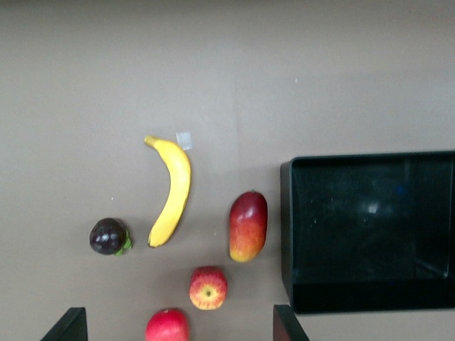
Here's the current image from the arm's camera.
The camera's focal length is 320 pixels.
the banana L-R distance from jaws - Left 38mm
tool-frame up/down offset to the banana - Up 36mm
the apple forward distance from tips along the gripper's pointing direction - 339mm
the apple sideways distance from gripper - Right 19mm
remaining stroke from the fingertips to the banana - 365mm
